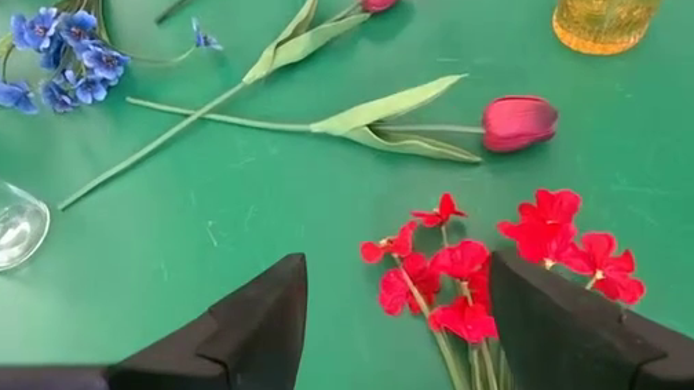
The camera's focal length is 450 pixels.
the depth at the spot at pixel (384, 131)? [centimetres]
Maybe 30.5 cm.
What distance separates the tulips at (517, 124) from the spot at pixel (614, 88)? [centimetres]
Estimated: 8.9 cm.
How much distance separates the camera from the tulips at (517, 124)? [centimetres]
About 27.0 cm from the camera.
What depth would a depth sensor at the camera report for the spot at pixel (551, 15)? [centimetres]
It's about 34.2 cm away.
